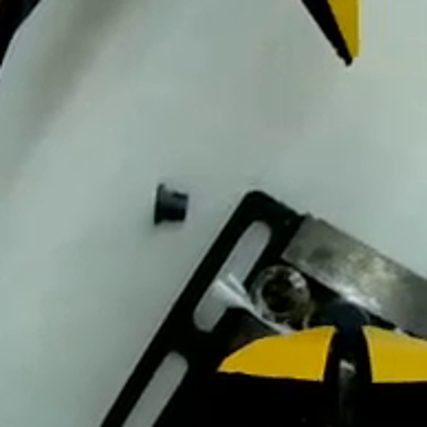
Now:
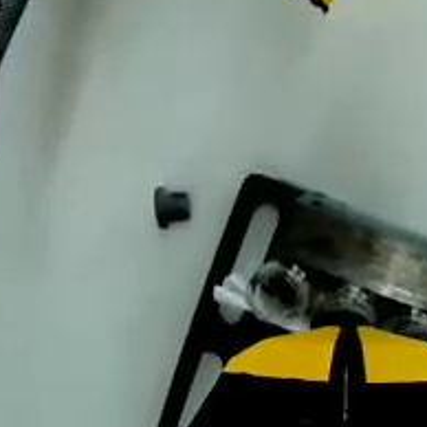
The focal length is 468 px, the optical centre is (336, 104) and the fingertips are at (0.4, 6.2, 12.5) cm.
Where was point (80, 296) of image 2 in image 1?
[46, 276]
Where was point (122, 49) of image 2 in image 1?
[136, 49]
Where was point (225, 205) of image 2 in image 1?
[222, 214]
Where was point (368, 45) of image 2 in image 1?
[375, 95]
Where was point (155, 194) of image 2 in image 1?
[157, 189]
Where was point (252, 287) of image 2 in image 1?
[246, 288]
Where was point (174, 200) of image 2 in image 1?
[174, 200]
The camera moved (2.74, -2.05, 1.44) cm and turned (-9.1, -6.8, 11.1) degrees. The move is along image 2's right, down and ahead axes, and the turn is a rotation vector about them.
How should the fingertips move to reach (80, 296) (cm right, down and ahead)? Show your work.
Same point in image 1: (46, 276)
Lens distortion: significant, but it mostly cancels in the depth
With the camera's turn undone = (46, 276) rotated by (9.1, 6.8, -11.1) degrees = (156, 230)
Shift in x = 156 - 80 = 76 px
Pixels from centre = 156 - 336 = -180 px
Depth = (focal length * move right - pixels from centre * move ahead) / shift = (468 * 2.74 - (-180) * 1.44) / 76 = (1282.32 - (-259.2)) / 76 = 1541.52 / 76 = 20.3 cm
Right of the camera ~ -13.4 cm
Down from the camera ~ 10.0 cm
Offset = (right, down, depth) - fingertips = (-13.4, 10.0, 20.3) - (0.4, 6.2, 12.5) = (-13.8, 3.8, 7.8) cm
Between the fingers? no
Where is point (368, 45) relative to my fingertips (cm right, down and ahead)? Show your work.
Same point in image 1: (375, 95)
Lens distortion: small
With the camera's turn undone = (375, 95) rotated by (9.1, 6.8, -11.1) degrees = (423, 6)
Shift in x = 423 - 368 = 55 px
Pixels from centre = 423 - 336 = 87 px
Depth = (focal length * move right - pixels from centre * move ahead) / shift = (468 * 2.74 - 87 * 1.44) / 55 = (1282.32 - 125.28) / 55 = 1157.04 / 55 = 21.0 cm
Right of the camera = (x - centre x) * depth / focal length = (368 - 336) * 21.0 / 468 = 1.4 cm
Down from the camera = (y - centre y) * depth / focal length = (45 - 104) * 21.0 / 468 = -2.6 cm
Offset = (right, down, depth) - fingertips = (1.4, -2.6, 21.0) - (0.4, 6.2, 12.5) = (1.0, -8.8, 8.5) cm
Between the fingers? no
